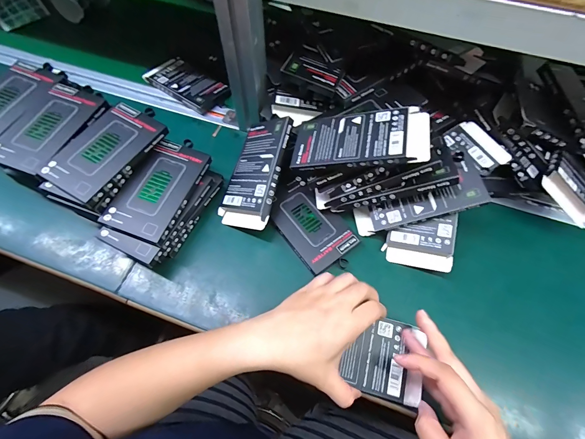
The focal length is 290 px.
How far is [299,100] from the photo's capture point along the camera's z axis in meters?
0.412

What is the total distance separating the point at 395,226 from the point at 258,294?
0.194 m

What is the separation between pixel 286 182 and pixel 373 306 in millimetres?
205

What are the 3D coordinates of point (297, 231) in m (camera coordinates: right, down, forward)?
(0.006, 0.016, 0.376)

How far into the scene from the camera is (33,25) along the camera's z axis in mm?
588

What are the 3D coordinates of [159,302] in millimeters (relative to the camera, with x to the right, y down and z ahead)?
(-159, 100, 342)

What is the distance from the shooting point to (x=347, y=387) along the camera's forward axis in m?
0.281

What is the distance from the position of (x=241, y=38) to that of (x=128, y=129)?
177 millimetres

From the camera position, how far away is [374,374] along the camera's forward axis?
0.990 ft

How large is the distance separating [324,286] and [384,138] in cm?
17.7

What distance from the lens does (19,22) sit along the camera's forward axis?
57.0 cm

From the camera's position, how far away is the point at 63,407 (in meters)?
0.268

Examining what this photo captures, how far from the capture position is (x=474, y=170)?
0.344m

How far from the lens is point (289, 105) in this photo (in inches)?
16.13

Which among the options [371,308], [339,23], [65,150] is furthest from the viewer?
[339,23]

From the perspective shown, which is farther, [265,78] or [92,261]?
[265,78]

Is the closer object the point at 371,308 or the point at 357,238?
the point at 371,308

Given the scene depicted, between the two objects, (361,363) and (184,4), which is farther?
(184,4)

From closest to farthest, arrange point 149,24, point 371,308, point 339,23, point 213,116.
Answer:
1. point 371,308
2. point 339,23
3. point 213,116
4. point 149,24

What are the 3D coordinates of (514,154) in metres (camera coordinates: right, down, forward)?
(0.297, -0.086, 0.381)

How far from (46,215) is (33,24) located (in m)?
0.407

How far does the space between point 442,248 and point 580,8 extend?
0.251 m

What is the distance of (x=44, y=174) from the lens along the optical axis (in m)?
0.330
